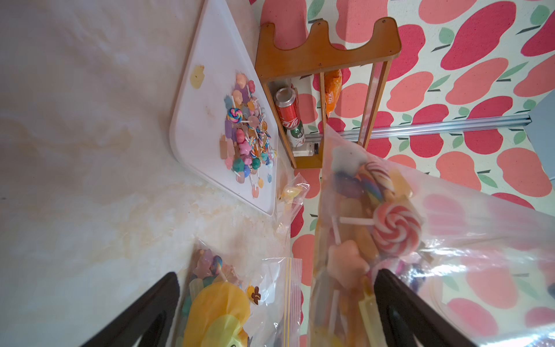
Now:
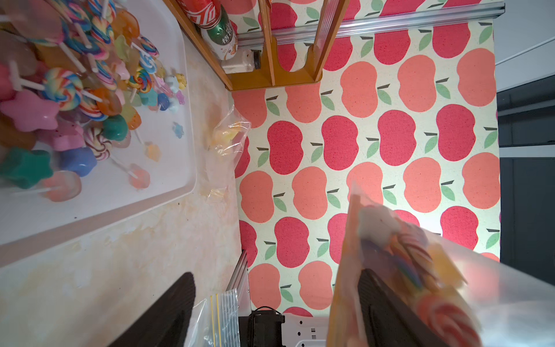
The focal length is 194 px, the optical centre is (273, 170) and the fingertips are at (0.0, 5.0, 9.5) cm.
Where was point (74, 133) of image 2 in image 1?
[247, 155]
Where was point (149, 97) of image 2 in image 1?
[264, 156]
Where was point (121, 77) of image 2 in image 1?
[260, 144]
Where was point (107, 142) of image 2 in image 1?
[251, 168]
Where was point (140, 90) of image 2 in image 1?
[263, 151]
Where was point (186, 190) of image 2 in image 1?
[268, 214]
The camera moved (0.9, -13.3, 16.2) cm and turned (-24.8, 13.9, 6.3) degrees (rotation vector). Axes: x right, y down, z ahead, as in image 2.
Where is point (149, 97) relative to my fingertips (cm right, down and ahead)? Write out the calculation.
Match in image 1: (264, 156)
Lens distortion: small
Corrected for the turn = (264, 156) rotated by (24.8, -13.9, -6.3) degrees = (203, 64)
Shift in x = 203 - 149 = 54 px
Pixels from centre = 203 - 273 = -70 px
Depth = (focal length × move right - pixels from centre × move ahead) / shift = (194 × 0.9 - (-70) × 16.2) / 54 = (174.6 - (-1134)) / 54 = 1308.6 / 54 = 24.2 cm
Right of the camera ≈ -15.5 cm
Down from the camera ≈ -8.5 cm
Offset = (right, down, depth) - fingertips = (-15.5, -8.5, 24.2) - (0.0, 5.0, 9.5) = (-15.5, -13.5, 14.7) cm
Between the fingers? no
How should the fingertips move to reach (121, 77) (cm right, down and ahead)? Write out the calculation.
Match in image 1: (260, 144)
Lens distortion: small
Corrected for the turn = (260, 144) rotated by (24.8, -13.9, -6.3) degrees = (194, 47)
Shift in x = 194 - 121 = 73 px
Pixels from centre = 194 - 273 = -79 px
Depth = (focal length × move right - pixels from centre × move ahead) / shift = (194 × 0.9 - (-79) × 16.2) / 73 = (174.6 - (-1279.8)) / 73 = 1454.4 / 73 = 19.9 cm
Right of the camera ≈ -15.6 cm
Down from the camera ≈ -8.9 cm
Offset = (right, down, depth) - fingertips = (-15.6, -8.9, 19.9) - (0.0, 5.0, 9.5) = (-15.6, -13.9, 10.4) cm
Between the fingers? no
